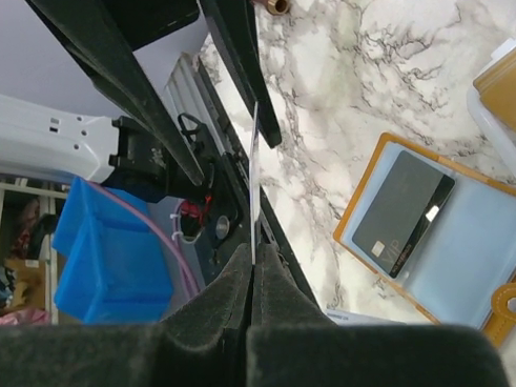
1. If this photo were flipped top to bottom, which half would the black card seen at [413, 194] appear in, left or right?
right
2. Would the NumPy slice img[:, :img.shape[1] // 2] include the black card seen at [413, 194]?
no
